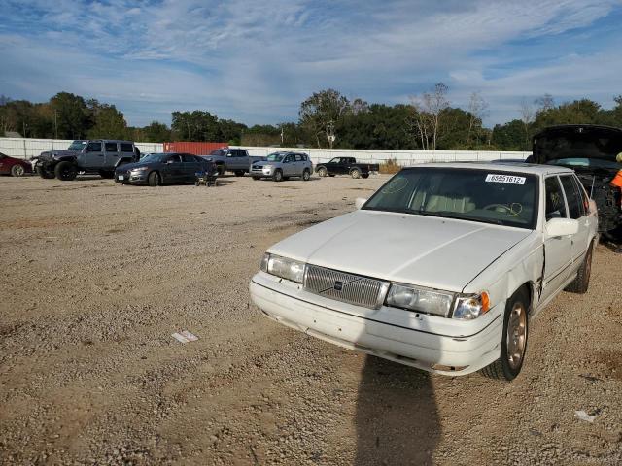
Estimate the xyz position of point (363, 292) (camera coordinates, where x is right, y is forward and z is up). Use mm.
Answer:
(351, 2988, -396)

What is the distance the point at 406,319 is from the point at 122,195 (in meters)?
14.2

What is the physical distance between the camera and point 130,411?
9.48 feet

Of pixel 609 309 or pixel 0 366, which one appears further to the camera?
pixel 609 309

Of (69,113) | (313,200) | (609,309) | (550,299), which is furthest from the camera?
(69,113)

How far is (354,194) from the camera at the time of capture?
61.6 feet

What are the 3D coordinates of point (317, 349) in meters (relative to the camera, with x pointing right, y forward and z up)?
(0.05, 3.87, -1.00)

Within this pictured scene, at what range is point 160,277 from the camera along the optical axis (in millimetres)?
5844

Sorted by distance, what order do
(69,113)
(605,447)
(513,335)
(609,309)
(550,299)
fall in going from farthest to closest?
(69,113) > (609,309) > (550,299) > (513,335) > (605,447)

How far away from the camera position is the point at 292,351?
12.5 ft

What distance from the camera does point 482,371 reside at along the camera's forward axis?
3328 mm

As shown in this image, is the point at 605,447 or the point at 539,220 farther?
the point at 539,220

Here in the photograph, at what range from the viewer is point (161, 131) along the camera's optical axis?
237 ft

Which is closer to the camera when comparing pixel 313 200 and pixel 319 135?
pixel 313 200

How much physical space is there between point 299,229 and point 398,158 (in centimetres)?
3994

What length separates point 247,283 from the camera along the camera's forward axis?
5.66m

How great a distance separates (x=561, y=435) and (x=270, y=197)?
14.2 m

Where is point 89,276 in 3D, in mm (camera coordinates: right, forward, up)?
(-2840, 5793, -555)

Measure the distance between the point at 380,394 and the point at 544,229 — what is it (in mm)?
1966

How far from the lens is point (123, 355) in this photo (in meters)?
3.63

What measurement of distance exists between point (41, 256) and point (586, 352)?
7.05 m

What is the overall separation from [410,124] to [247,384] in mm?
68484

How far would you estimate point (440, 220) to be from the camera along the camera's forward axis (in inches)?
158
